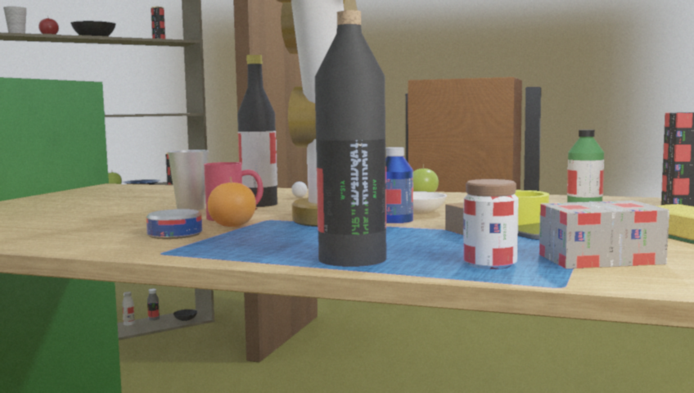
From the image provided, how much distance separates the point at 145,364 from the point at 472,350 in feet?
3.903

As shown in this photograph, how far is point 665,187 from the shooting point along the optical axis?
1170 mm

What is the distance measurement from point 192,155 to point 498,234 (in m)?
0.707

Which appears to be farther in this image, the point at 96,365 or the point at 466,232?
the point at 96,365

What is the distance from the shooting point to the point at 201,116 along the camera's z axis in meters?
2.831

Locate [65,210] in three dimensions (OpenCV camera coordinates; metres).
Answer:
(-0.561, 0.029, 1.367)

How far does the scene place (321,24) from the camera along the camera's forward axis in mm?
1062

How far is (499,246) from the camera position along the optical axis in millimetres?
810

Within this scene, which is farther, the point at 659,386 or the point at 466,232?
the point at 659,386

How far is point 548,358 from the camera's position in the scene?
2450 millimetres

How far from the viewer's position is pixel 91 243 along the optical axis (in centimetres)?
102.3

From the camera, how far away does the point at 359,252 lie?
84.2 centimetres

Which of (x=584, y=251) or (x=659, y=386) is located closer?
(x=584, y=251)

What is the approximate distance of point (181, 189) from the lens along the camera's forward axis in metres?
1.331

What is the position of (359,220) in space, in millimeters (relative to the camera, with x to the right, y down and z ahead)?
(15, 29, 837)

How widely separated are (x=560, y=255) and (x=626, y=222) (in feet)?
0.281

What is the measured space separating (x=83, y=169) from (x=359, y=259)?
1177mm
